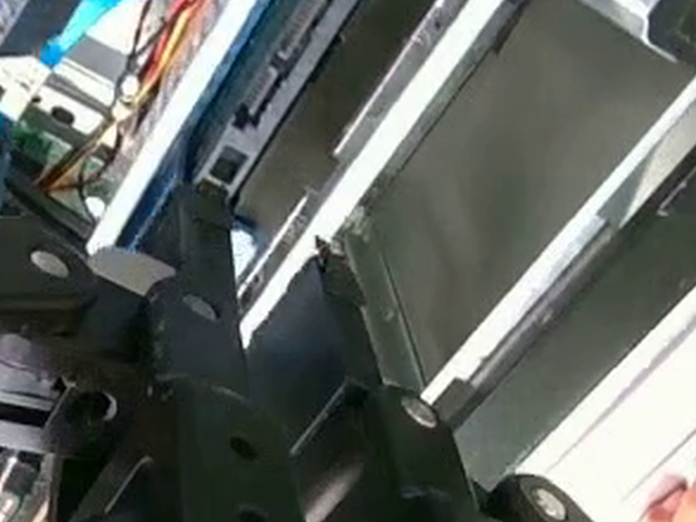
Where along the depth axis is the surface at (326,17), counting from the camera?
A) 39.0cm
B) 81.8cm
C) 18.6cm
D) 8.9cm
C
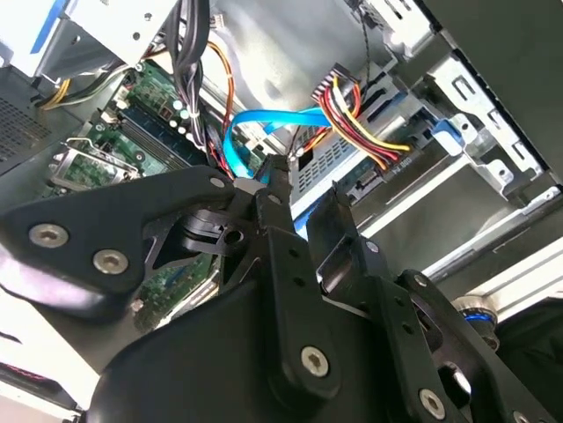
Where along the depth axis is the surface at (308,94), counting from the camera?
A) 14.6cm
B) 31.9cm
B
